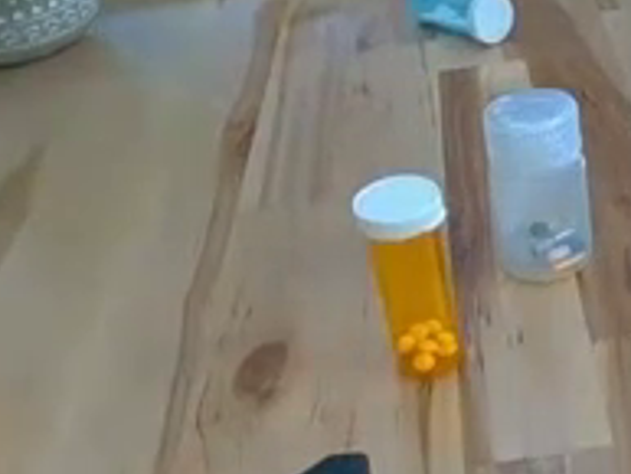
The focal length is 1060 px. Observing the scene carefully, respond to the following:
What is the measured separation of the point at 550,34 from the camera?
0.551 m

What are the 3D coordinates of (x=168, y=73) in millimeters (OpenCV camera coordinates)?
(-74, -86, 601)

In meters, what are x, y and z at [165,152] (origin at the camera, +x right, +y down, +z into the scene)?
(-0.066, -0.038, 0.520)

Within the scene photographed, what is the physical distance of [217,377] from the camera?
365mm

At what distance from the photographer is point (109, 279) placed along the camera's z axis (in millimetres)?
434

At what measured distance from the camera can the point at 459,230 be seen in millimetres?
410

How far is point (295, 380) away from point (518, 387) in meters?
0.075

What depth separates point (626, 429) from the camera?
0.300m

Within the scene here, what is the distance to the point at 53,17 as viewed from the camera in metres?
0.636

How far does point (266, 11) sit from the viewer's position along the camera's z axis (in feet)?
2.158

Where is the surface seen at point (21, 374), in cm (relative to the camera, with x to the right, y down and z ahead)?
(-9.8, 4.8, 39.3)

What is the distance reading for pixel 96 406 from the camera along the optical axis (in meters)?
0.368

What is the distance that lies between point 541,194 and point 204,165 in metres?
0.196

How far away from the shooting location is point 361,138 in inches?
19.46
